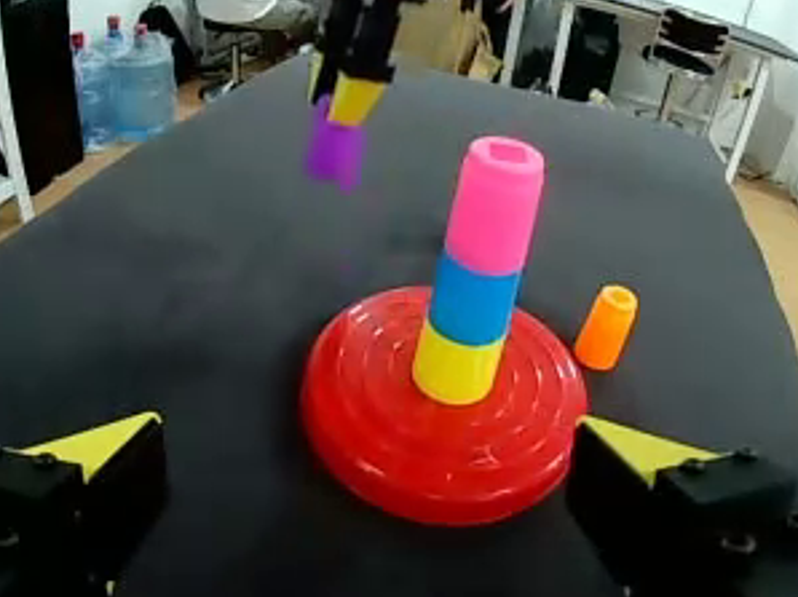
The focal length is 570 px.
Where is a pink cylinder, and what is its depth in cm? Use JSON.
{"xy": [496, 194], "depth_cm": 23.4}
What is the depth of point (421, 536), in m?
0.250
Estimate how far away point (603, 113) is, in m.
0.847
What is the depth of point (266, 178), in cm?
54.9
